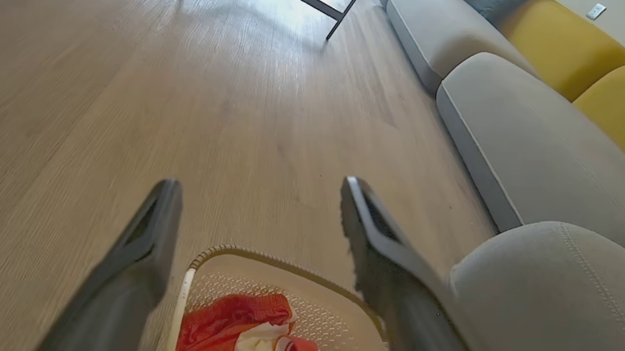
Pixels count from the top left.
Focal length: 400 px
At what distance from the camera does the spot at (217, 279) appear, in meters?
0.55 meters
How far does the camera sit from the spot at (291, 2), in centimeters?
186 centimeters
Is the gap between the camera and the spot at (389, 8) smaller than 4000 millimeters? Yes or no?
yes
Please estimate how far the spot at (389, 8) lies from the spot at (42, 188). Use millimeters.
2593 millimeters
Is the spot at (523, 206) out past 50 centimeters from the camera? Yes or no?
yes
